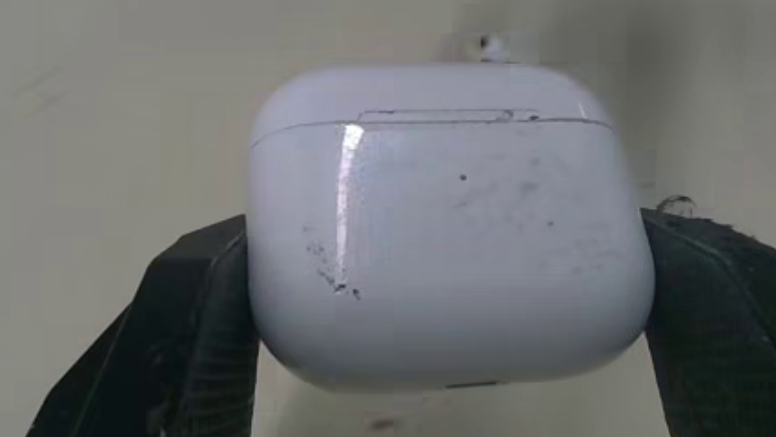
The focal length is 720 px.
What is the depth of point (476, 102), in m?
0.092
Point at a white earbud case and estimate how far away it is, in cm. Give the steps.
Position in the image: (449, 224)
Opposite edges: (246, 235), (639, 216)
Size in the image = √((639 − 246)² + (235 − 216)²) = 393 px
Real size ≈ 4.7 cm
Distance = focal length × real size ÷ size in the image = 720 × 4.7 ÷ 393 = 8.6 cm
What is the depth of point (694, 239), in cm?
8.1
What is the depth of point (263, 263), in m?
0.083
